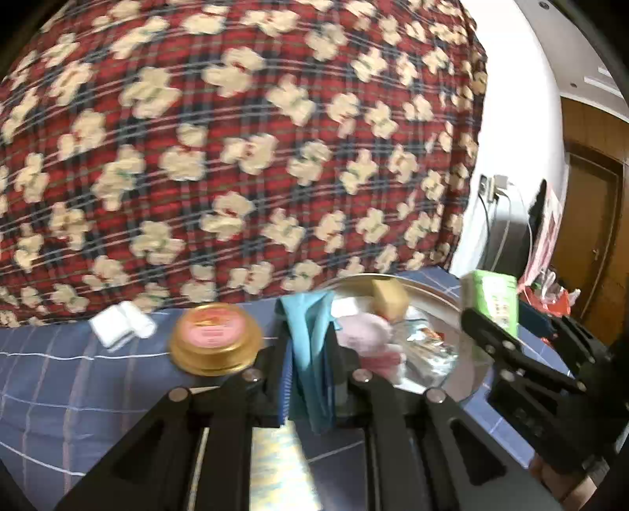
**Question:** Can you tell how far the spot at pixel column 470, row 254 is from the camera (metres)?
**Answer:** ~0.733 metres

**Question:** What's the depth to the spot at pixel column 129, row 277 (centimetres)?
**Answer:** ~29.3 centimetres

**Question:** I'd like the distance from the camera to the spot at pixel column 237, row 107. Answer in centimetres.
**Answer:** ~25.6 centimetres

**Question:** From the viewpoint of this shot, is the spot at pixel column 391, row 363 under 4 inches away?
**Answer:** Nope

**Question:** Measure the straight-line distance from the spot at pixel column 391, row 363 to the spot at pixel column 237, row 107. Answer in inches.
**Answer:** ~14.3 inches

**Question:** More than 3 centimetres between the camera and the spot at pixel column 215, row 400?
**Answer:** Yep

